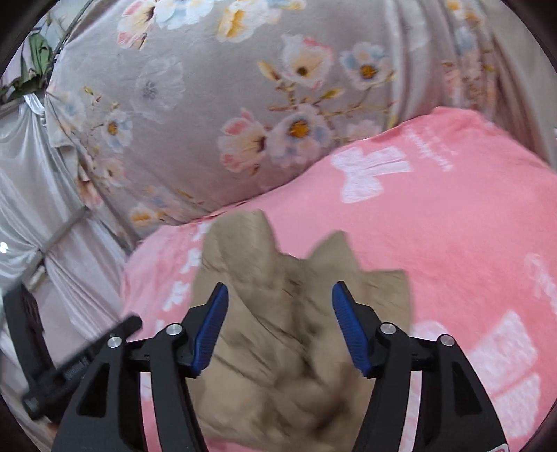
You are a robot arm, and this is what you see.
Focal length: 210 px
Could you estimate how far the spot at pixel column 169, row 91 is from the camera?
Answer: 46.9 cm
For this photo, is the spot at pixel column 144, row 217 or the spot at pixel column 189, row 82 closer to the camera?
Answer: The spot at pixel column 189, row 82
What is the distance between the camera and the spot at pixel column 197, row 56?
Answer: 41.0 cm
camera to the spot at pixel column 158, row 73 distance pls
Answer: 42.3 cm
